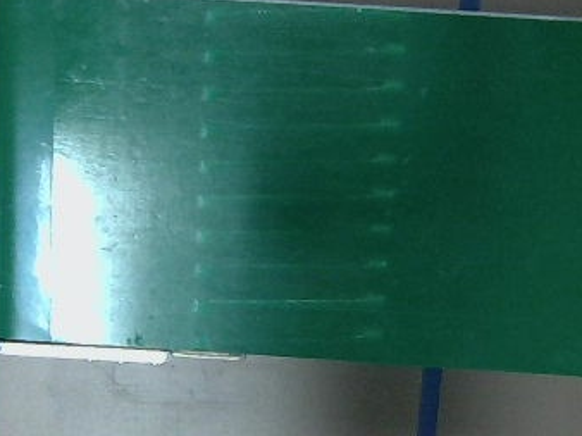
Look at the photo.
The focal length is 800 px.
What is the depth value of the belt at 402,183 (cm)? Return JSON.
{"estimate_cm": 33.7}
Is the gap between the camera and the point at 341,200 smaller than 20 cm? Return JSON.
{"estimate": false}
The belt at 402,183 to the point at 92,252, how far (cm)? Return JSON.
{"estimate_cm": 13.4}
So how far is the point at 341,200 from the point at 159,119 (cm)? Return JSON.
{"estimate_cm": 8.3}
In this picture, how far from the camera is the point at 212,340 (cm)? Return JSON.
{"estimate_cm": 34.0}
I wonder if the point at 159,119 is further away from the camera than the point at 321,364. Return JSON.
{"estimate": false}
